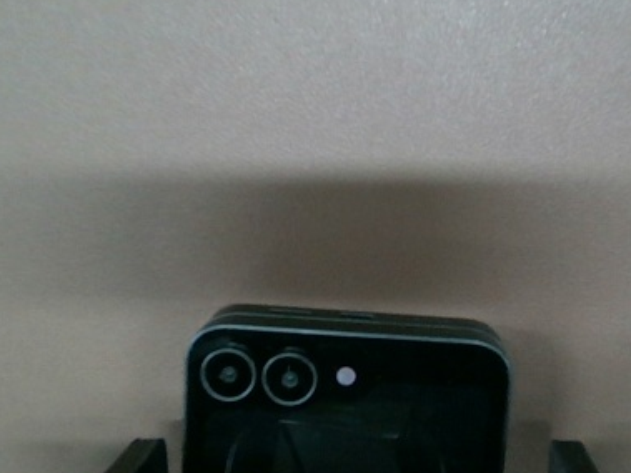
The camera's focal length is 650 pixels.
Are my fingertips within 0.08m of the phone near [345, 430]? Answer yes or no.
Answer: yes
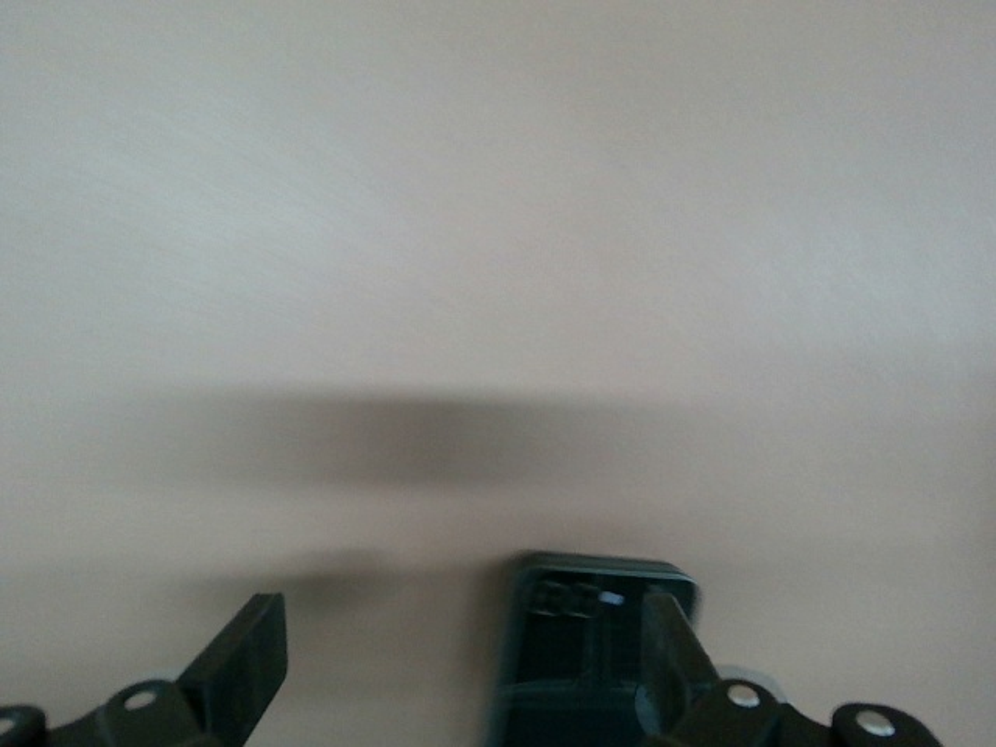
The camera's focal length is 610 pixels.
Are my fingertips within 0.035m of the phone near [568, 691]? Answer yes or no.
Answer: no
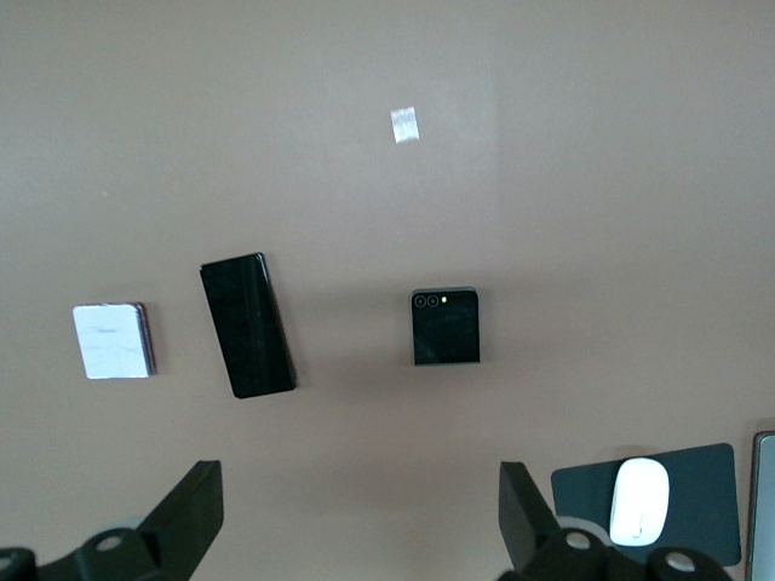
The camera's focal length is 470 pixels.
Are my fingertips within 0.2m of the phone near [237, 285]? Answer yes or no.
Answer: no
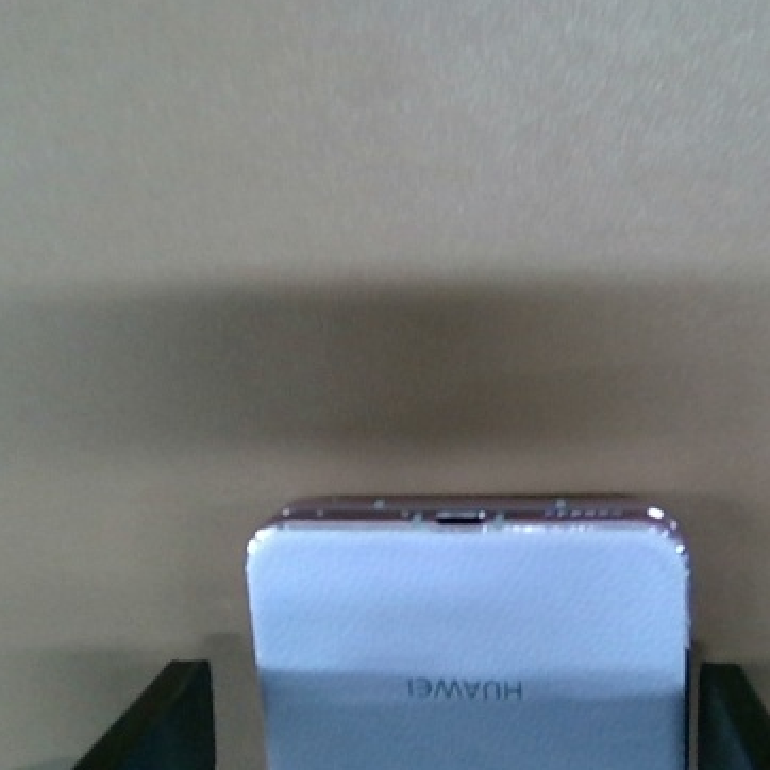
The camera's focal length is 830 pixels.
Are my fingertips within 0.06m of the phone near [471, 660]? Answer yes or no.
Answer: yes
